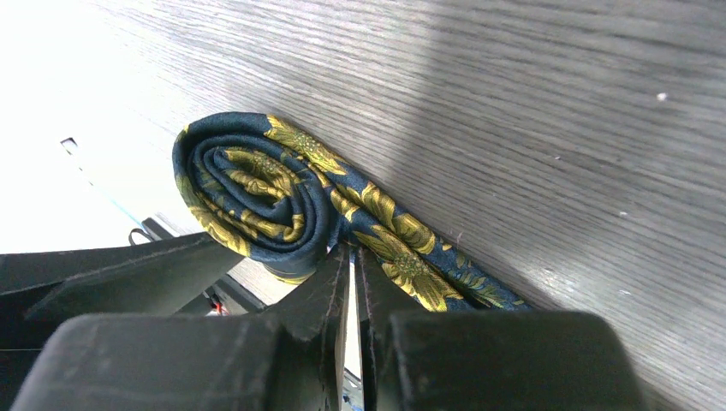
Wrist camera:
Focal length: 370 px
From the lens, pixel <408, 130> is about 101 millimeters away.
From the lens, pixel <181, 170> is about 136 millimeters away.
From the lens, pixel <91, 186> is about 559 millimeters away.
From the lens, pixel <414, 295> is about 119 millimeters away.
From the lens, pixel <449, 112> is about 90 millimeters away.
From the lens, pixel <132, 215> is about 487 millimeters away.
